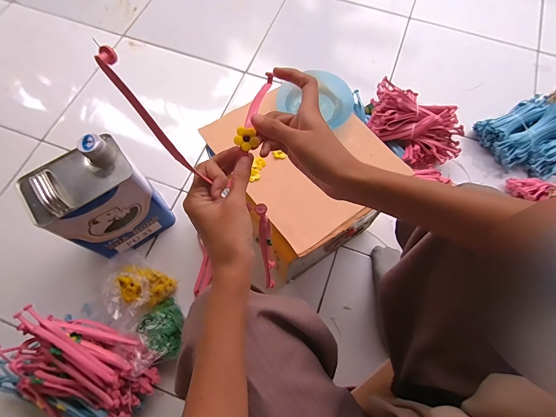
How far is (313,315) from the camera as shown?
0.368 meters

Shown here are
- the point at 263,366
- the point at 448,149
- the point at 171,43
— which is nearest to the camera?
the point at 263,366

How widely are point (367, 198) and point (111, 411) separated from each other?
0.555m

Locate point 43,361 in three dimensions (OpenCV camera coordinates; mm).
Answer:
(-386, 253, 534)

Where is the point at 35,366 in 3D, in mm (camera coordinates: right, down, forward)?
(-395, 258, 527)

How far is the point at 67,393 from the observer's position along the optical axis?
1.761 ft

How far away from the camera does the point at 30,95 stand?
874mm

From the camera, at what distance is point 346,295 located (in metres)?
0.683

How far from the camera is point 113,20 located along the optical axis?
0.970 m

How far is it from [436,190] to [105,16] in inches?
43.90

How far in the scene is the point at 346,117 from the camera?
0.548m

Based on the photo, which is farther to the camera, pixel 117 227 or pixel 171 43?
pixel 171 43

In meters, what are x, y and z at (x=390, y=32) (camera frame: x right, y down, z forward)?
(0.369, -0.573, 1.034)

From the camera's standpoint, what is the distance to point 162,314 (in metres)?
0.608

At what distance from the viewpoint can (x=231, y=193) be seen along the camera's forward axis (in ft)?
0.972

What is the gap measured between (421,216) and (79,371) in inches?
22.79

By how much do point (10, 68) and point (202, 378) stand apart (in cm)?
106.4

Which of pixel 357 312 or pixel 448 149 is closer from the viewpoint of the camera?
pixel 357 312

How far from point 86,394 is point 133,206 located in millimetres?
325

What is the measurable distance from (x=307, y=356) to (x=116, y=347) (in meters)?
0.398

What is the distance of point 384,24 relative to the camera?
3.374 feet

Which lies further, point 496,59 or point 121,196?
point 496,59

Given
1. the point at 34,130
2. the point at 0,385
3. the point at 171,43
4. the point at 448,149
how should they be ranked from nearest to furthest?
the point at 0,385 → the point at 448,149 → the point at 34,130 → the point at 171,43
